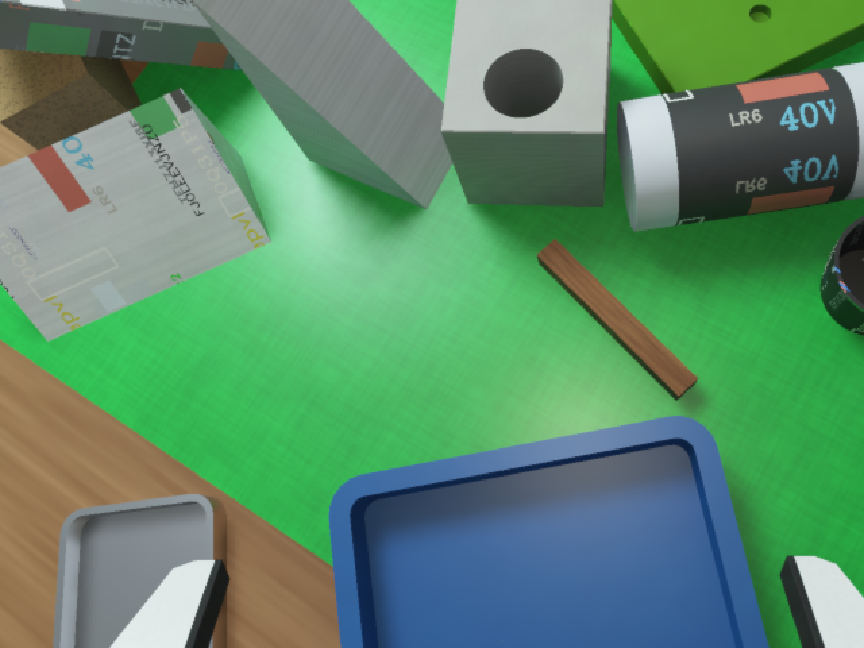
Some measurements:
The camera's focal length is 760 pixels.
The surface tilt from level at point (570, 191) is 90°.
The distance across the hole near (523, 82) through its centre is 1.1 inches.
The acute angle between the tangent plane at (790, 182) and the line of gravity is 27°.
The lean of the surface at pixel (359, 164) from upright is 0°.
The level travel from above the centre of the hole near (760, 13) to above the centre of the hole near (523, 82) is 4.3 inches.
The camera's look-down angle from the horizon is 69°.
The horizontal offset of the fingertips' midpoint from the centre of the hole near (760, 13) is 9.2 inches.
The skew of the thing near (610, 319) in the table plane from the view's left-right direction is 50°.
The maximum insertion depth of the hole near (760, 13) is 0.2 inches.
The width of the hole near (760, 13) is 0.4 inches.
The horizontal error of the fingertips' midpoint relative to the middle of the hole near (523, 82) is 6.3 inches.
